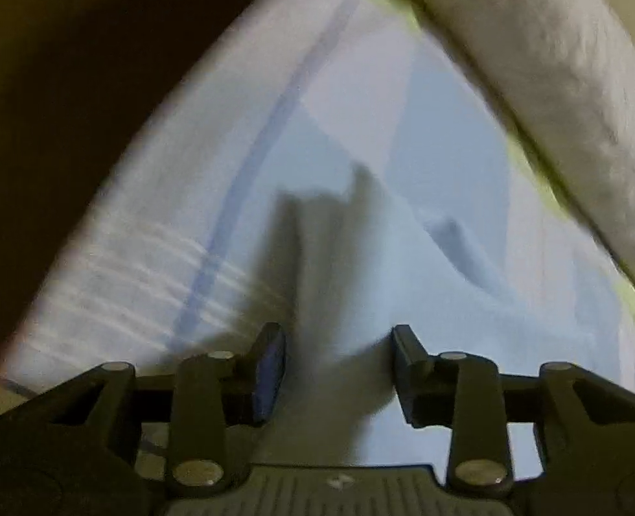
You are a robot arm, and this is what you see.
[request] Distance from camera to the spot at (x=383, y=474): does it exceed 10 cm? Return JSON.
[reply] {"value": false}
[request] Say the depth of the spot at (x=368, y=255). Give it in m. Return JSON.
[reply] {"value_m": 0.161}
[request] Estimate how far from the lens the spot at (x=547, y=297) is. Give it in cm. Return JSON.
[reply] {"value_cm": 39.7}
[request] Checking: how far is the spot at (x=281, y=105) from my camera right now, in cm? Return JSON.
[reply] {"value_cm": 23.3}
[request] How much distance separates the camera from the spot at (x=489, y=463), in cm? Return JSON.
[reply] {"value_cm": 6.3}
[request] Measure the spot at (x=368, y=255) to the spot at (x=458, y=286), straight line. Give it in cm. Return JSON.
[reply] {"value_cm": 5.3}
